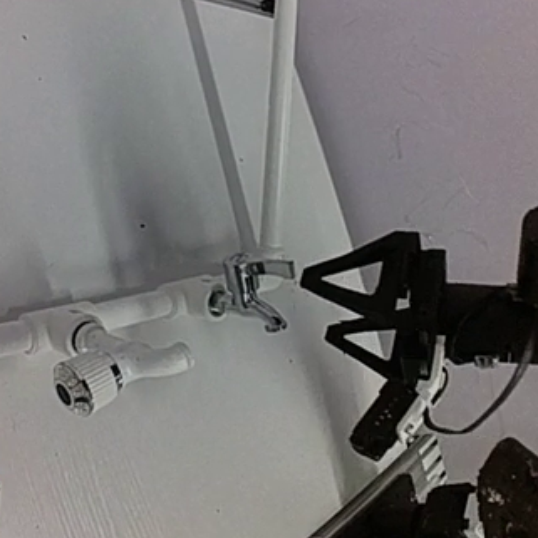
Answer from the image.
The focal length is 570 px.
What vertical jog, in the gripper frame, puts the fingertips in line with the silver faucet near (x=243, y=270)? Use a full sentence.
The gripper's vertical error to the silver faucet near (x=243, y=270), expressed in its own frame, is 21.1 centimeters down.
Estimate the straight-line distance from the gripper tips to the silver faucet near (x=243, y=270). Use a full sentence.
The separation between the fingertips and the silver faucet near (x=243, y=270) measures 43.5 centimeters.
